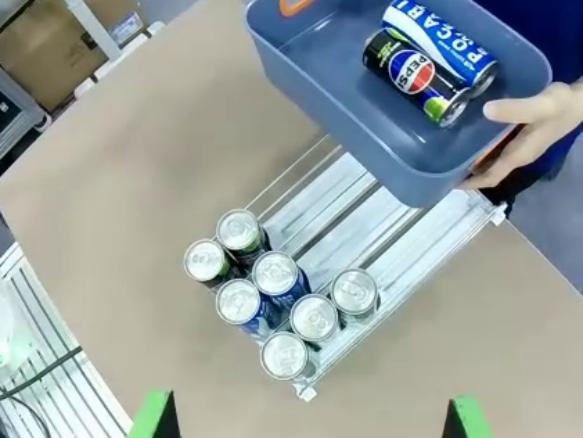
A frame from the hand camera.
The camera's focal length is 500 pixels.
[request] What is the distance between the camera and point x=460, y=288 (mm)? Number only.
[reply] 650
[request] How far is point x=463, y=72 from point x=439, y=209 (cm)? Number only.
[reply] 26.0
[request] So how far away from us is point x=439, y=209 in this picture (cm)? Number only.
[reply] 68.9
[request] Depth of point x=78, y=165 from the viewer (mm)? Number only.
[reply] 826
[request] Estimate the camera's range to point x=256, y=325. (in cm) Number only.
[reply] 57.1
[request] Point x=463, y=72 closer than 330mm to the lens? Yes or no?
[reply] No.
